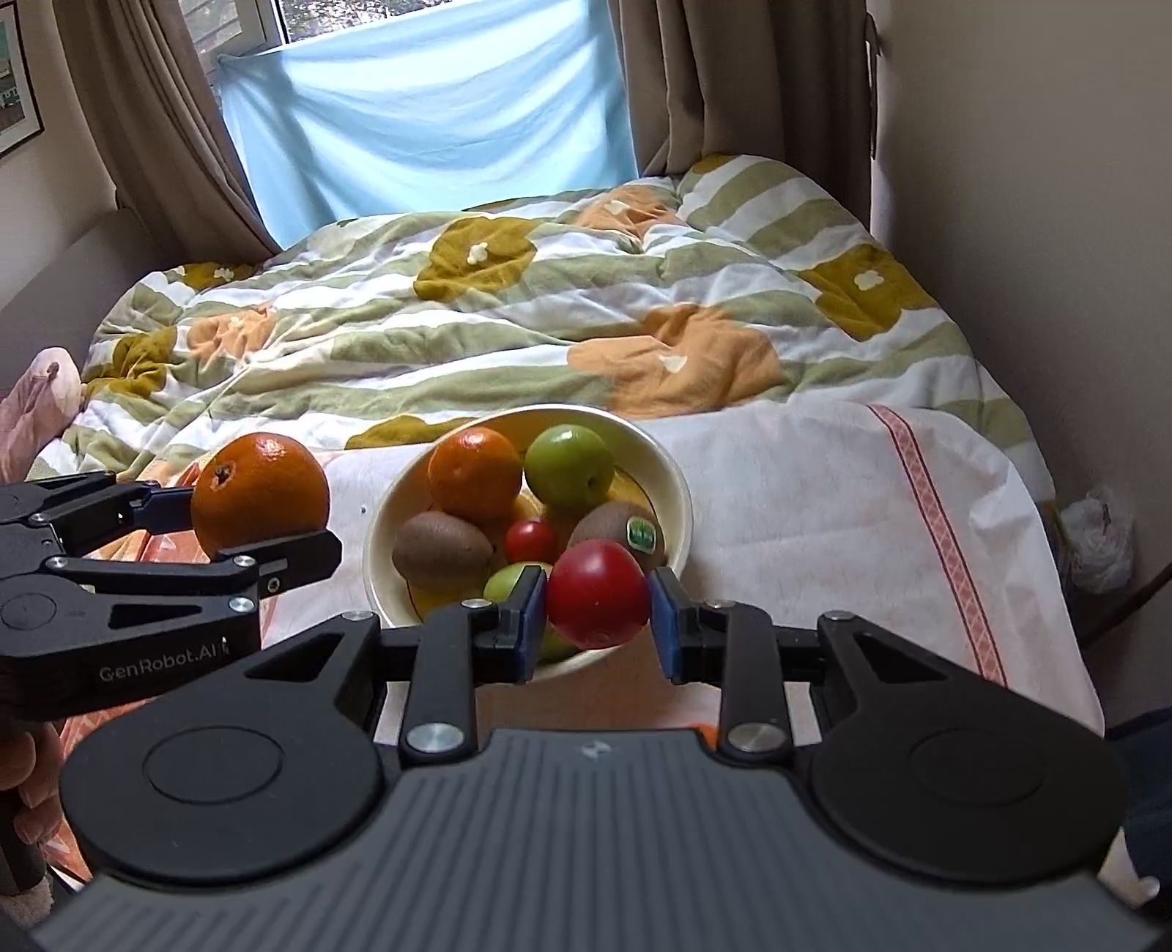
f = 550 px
[request] In the robot's view, is the large green apple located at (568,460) narrower than 110mm? Reply YES or NO.
[reply] YES
[request] From the large green apple located at (568,460) to the red fruit located at (595,593): what is the 3D move in camera-relative left/right, up/down and forward/back?
[reply] 15mm to the right, 29mm down, 194mm back
[request] To get to the bowl located at (641,458), which way along the depth axis does the red fruit located at (595,593) move, closer to the camera or farther from it?
[reply] Farther
